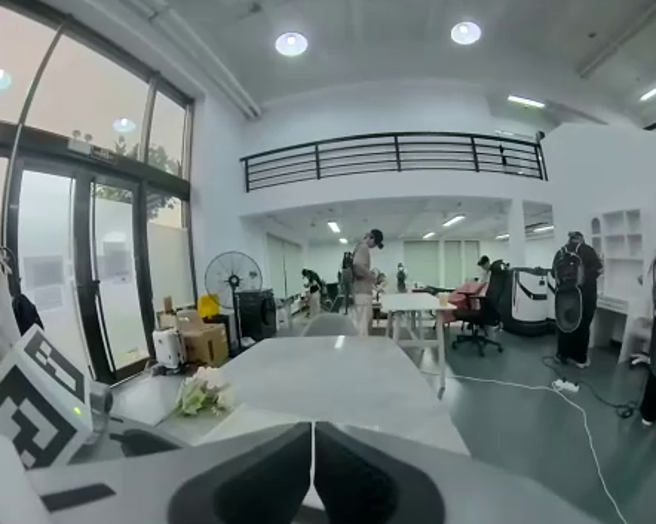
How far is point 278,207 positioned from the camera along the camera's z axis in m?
4.45

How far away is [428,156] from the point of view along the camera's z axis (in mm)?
4216

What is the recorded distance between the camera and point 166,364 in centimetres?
208.7

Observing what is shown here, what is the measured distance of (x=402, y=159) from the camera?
426.4 centimetres

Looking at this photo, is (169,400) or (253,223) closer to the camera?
(169,400)

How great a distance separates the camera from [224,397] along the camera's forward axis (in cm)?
46.2

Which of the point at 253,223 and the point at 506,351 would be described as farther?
the point at 253,223

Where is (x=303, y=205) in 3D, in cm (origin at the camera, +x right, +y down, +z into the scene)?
(-46.5, -110.3, 438.7)

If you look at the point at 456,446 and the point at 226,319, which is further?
the point at 226,319

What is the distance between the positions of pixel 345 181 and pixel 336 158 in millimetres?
583

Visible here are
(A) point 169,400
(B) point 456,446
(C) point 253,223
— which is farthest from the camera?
(C) point 253,223

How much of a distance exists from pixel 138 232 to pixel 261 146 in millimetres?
3228

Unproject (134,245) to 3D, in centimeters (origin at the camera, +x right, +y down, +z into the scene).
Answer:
(-248.2, -32.4, 237.0)

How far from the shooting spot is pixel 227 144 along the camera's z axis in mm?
4120

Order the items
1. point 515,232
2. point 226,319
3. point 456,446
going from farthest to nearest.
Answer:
point 515,232 → point 226,319 → point 456,446

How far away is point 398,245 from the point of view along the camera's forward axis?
25.671 feet

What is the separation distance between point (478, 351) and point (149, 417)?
3793mm

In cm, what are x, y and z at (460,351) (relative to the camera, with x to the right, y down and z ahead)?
(181.2, 112.2, 263.4)

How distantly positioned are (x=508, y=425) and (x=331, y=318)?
1.56 m

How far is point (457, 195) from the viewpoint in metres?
3.96

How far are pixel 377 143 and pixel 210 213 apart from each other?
3.39 meters

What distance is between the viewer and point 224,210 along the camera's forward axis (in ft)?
13.12

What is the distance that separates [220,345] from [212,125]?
3.84m
